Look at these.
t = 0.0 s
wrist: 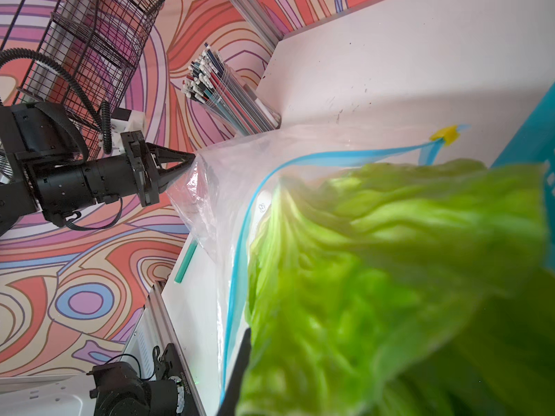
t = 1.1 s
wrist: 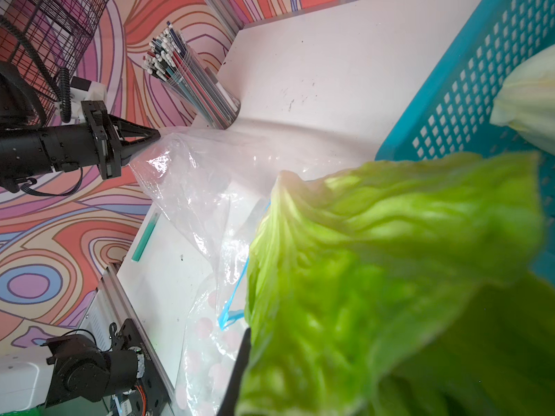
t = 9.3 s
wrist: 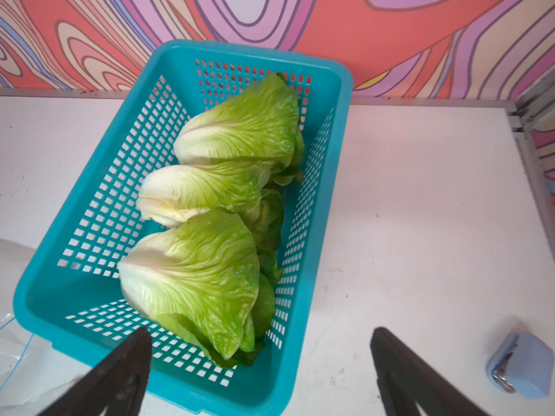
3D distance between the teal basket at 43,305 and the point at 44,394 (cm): 14.5
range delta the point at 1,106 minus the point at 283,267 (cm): 13.5
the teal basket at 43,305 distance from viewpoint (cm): 20.6
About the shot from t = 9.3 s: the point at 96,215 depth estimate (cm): 25.3
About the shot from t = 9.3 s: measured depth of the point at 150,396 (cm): 26.0
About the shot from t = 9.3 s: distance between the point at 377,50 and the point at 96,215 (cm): 43.7
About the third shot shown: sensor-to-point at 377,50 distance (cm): 36.0
